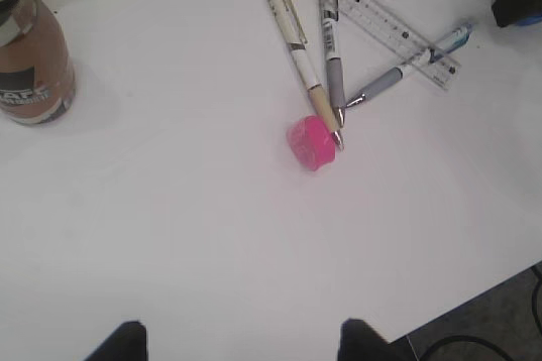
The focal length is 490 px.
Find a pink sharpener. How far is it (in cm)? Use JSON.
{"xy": [313, 143], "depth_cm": 36.2}
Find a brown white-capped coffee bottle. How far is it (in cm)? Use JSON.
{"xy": [13, 55], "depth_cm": 26.2}
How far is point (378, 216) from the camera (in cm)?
40.2
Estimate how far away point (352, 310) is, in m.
0.39
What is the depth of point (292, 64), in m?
0.40
